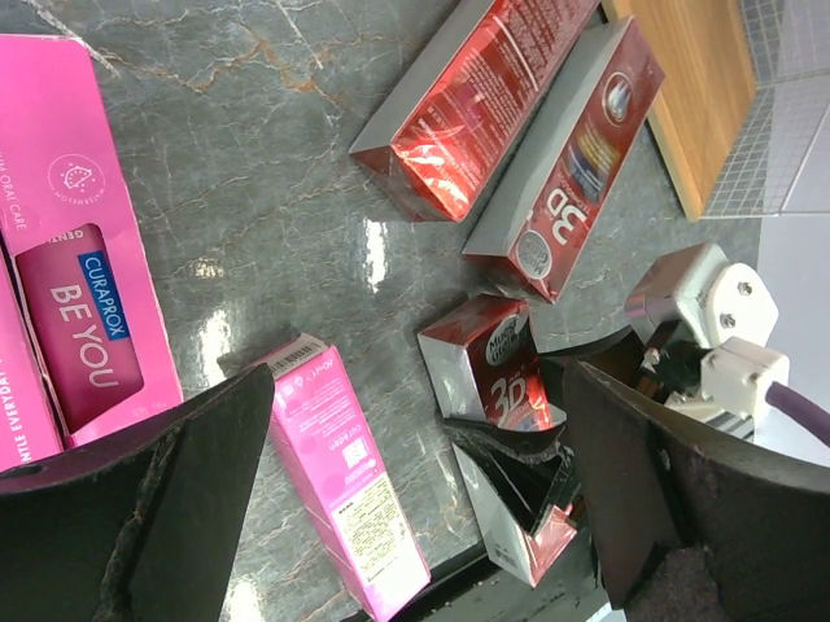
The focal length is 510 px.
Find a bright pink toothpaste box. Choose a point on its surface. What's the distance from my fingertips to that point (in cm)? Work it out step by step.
Where the fingertips would meet: at (417, 376), depth ≈ 14.9 cm
Bright pink toothpaste box: at (320, 434), depth ≈ 23.4 cm
Forward = object depth - fingertip depth = 23.4 - 14.9 = 8.5 cm
Right of the fingertips ≈ -4.5 cm
Down from the fingertips ≈ 3.8 cm
Distance = √(forward² + right² + down²) = √(8.5² + (-4.5)² + 3.8²) = 10.3 cm
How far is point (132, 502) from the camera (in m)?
0.08
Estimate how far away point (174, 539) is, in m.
0.09
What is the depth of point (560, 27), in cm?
28.6
